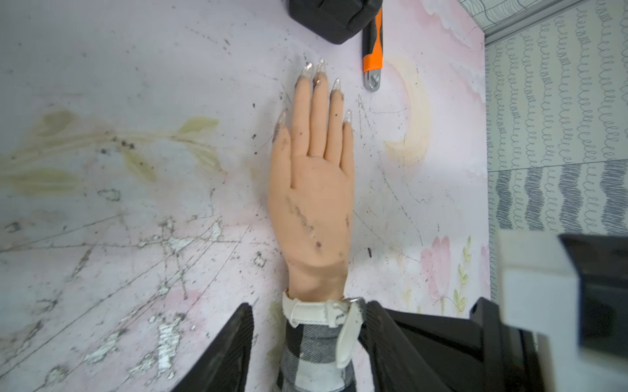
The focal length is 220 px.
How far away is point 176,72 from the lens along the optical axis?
0.523 ft

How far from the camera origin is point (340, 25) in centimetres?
21.2

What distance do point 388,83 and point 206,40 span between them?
236mm

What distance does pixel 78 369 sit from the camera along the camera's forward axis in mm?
127

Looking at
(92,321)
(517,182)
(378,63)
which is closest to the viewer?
(92,321)

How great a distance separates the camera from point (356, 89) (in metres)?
0.269

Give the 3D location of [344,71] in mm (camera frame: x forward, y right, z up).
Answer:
(259, 41, 132)

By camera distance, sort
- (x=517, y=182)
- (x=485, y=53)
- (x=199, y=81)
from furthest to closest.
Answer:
(x=485, y=53), (x=517, y=182), (x=199, y=81)

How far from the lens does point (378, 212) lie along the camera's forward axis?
286 millimetres

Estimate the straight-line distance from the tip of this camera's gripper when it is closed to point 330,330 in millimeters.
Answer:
81

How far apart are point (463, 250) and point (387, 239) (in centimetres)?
24.8

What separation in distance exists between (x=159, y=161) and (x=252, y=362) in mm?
167

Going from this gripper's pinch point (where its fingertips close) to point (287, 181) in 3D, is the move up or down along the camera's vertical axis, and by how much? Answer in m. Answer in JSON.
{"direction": "up", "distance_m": 0.058}

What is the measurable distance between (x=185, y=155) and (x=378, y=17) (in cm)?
27.5

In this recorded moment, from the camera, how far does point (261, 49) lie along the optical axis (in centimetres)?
19.8

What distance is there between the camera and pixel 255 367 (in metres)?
0.187

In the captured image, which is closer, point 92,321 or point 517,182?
point 92,321

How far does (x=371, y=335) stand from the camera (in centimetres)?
8.9

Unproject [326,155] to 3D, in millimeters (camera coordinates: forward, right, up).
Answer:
(204, 16, 32)

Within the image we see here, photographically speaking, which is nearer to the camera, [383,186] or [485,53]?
[383,186]

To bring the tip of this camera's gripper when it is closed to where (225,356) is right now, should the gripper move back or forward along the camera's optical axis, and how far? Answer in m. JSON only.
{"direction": "back", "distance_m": 0.027}

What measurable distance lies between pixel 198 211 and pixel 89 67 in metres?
0.104

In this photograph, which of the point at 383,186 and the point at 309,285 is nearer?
the point at 309,285

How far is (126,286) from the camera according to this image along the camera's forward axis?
14.0cm

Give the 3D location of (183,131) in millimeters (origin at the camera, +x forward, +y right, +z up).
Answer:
(161, -92, 41)

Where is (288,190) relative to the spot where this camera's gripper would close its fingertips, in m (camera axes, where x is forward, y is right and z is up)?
(0.071, -0.016, 0.051)

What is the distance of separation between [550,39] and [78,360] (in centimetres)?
90.1
